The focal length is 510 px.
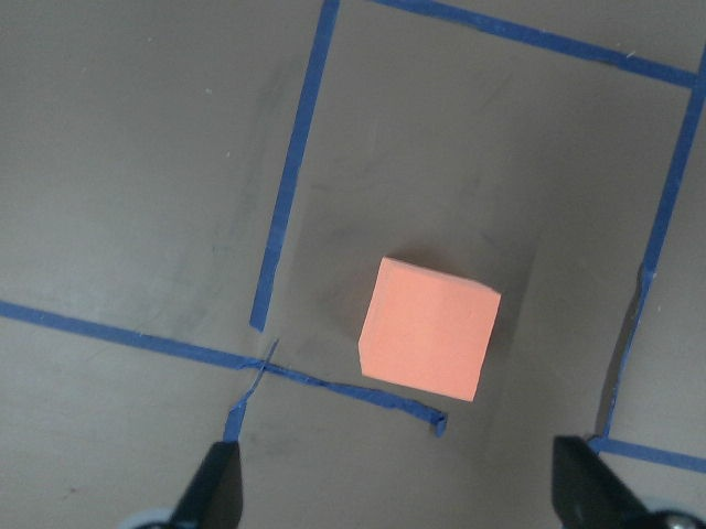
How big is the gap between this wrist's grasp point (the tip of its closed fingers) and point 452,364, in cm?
11.4

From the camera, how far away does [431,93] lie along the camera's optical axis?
0.309 m

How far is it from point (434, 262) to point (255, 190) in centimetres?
11.9

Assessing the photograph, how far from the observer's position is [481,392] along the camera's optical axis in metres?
0.333

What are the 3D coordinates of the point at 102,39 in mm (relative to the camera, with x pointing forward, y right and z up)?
(300, -149, 134)

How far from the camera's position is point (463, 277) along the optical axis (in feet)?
1.060

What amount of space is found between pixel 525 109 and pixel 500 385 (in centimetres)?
17.4

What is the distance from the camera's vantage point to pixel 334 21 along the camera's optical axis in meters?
0.303

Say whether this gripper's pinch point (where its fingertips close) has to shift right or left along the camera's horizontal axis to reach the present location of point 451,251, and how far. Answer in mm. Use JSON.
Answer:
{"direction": "right", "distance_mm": 49}

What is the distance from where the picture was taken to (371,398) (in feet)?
1.087

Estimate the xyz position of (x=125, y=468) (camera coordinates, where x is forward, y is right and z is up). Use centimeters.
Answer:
(33.2, -14.9, -13.2)

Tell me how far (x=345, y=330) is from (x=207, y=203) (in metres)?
0.116

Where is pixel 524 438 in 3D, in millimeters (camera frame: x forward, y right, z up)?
(337, 112, -113)

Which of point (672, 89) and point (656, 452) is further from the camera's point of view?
point (656, 452)

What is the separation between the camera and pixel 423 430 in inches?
13.18

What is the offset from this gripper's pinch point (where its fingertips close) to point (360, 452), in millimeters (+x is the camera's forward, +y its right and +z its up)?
(175, -9, -64)

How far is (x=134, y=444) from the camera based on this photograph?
0.330 m

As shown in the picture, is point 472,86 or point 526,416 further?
point 526,416

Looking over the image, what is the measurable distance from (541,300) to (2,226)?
0.337 metres

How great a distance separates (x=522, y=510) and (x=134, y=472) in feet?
0.846

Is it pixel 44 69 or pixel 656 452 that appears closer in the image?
pixel 44 69

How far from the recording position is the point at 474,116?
0.311 m

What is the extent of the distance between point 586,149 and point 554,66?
0.177 feet

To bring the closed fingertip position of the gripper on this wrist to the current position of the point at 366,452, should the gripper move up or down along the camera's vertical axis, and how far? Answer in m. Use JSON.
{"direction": "down", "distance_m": 0.064}

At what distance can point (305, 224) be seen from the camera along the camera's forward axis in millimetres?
316
